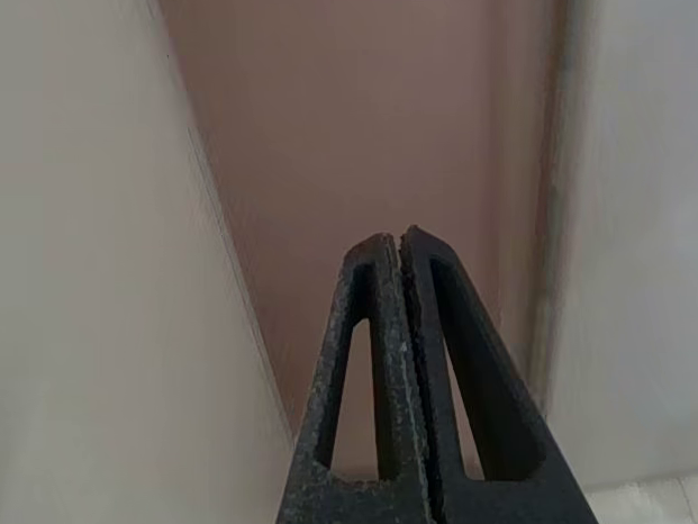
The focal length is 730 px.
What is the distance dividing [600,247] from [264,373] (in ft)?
1.10

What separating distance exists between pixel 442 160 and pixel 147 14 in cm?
30.3

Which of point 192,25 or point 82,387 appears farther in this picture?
point 192,25

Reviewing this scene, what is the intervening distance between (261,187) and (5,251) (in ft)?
1.46

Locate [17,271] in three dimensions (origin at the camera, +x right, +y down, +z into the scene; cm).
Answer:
(-11.1, 0.3, 24.2)

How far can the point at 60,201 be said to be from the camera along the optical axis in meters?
0.28

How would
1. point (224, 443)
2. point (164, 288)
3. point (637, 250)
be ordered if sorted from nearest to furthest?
point (164, 288)
point (224, 443)
point (637, 250)

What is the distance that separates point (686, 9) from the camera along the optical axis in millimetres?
517

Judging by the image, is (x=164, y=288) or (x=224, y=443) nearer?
(x=164, y=288)

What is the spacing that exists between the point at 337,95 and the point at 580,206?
228 mm

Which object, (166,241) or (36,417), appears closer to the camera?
(36,417)

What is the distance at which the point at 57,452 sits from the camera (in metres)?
0.25

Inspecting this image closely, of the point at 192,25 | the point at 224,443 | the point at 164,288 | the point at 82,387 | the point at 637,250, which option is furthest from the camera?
the point at 637,250

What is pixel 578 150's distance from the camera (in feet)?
1.95

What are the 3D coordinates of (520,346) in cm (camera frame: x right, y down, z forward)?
(18.5, 9.2, 79.2)

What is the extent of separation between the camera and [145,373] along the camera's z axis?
35.6 centimetres

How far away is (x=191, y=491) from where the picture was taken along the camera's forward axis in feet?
1.31

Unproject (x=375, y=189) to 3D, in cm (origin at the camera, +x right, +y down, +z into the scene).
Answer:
(2.4, -6.6, 67.7)

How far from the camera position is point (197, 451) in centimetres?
42.6

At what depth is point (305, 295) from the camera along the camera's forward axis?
0.77 metres

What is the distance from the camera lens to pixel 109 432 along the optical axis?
300mm

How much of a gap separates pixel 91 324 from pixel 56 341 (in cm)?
3.5

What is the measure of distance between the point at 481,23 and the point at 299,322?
1.199 feet
